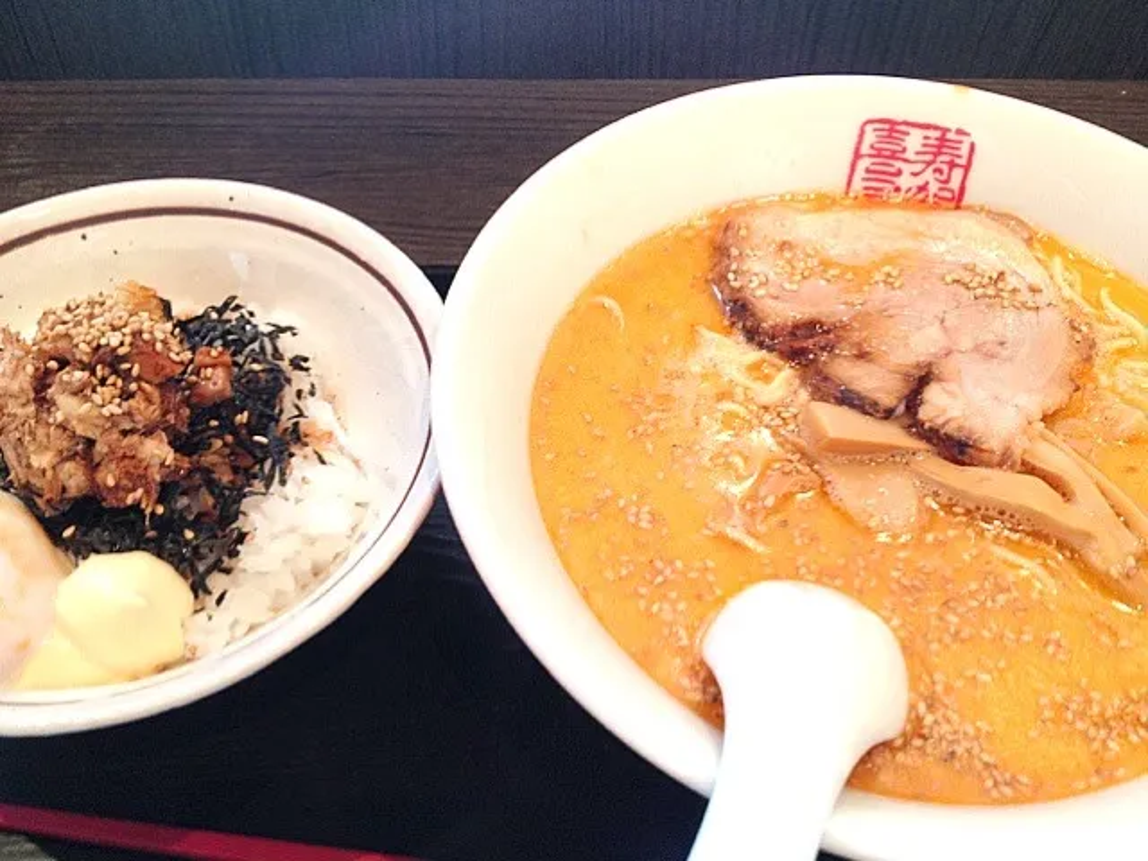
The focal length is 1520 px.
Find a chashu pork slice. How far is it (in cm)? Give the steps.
Position in the image: (906, 318)
Opposite edges: (720, 239), (1075, 386)
Span in pixels = √((1075 - 720)² + (386 - 239)²) = 384 px
True span ≈ 9.4 cm
Distance from the camera = focal length · true span / span in pixels = 1520 · 9.4 / 384 = 37.2 cm
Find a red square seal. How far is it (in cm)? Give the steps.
Position in the image: (910, 162)
Opposite edges: (852, 160), (971, 164)
Span in pixels = √((971 - 852)² + (164 - 160)²) = 119 px
True span ≈ 3.1 cm
Distance from the camera = focal length · true span / span in pixels = 1520 · 3.1 / 119 = 39.6 cm
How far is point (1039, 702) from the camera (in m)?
0.319
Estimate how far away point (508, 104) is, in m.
0.499
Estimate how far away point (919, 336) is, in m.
0.366
